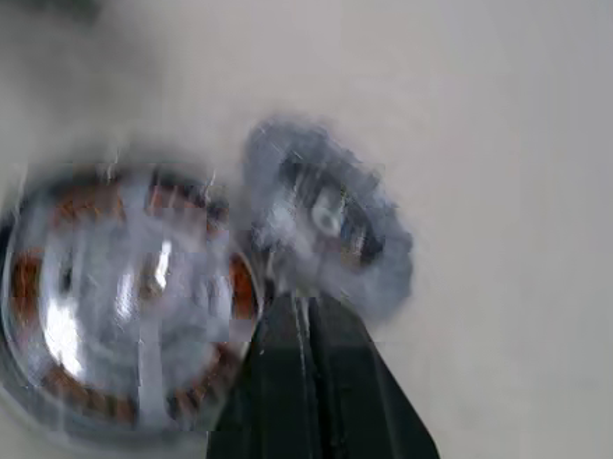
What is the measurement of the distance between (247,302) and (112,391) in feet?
0.157

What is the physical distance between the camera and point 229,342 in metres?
0.159

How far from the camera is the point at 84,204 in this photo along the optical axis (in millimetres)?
160

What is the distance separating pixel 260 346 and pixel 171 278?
0.088 metres

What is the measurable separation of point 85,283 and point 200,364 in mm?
40

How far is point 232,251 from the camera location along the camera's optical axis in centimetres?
17.4

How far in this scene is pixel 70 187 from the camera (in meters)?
0.161

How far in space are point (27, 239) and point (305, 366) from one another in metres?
0.107

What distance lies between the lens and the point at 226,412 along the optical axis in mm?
71

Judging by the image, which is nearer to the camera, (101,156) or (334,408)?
(334,408)

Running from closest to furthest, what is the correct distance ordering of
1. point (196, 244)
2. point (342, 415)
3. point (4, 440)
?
point (342, 415) → point (4, 440) → point (196, 244)

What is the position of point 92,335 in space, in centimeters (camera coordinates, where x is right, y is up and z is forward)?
(-5.8, -2.9, 14.4)

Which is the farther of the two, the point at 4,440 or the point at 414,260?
the point at 414,260

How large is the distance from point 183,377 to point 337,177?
9.9 cm

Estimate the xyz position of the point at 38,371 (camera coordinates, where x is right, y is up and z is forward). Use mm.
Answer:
(-69, -37, 135)

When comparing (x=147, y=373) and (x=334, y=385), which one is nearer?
(x=334, y=385)

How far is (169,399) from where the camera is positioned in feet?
0.478

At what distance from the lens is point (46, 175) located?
0.529 ft

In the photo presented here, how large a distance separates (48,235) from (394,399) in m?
0.118

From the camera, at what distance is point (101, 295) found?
5.89 inches

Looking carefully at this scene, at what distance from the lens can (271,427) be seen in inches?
2.58

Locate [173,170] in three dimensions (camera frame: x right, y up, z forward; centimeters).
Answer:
(-4.4, 2.0, 18.1)

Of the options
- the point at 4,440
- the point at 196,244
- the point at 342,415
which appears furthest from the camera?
the point at 196,244
